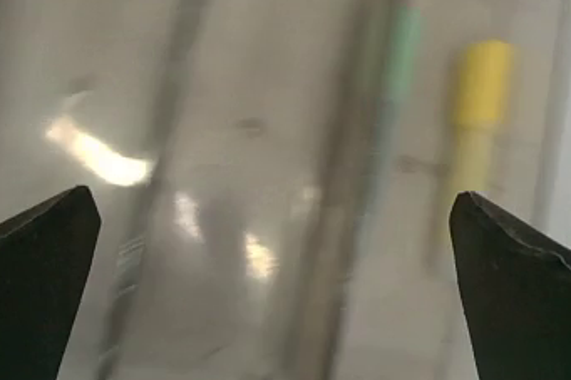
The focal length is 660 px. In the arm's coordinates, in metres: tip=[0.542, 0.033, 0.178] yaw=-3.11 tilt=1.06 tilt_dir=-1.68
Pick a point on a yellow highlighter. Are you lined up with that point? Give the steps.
Yellow highlighter: pixel (479, 111)
Where the gripper would land if it went straight down: (204, 219)
Gap right in the image ≈ 0.131 m
Gap up in the image ≈ 0.055 m
Image right, in the arm's axes = (cos(yaw), sin(yaw)) = (cos(-3.11), sin(-3.11)) = (-1.000, -0.032)
Image up, in the arm's axes = (-sin(yaw), cos(yaw)) = (0.032, -1.000)
Move = gap right × image right + gap up × image up = 0.131 × (-1.000, -0.032) + 0.055 × (0.032, -1.000) = (-0.129, -0.059) m
Target = tip + move = (0.542, 0.033) + (-0.129, -0.059) = (0.413, -0.026) m
Length of the move = √((-0.129)² + (-0.059)²) = 0.142 m
Lined up (within 0.02 m)? 0.142 ≥ 0.02, so no
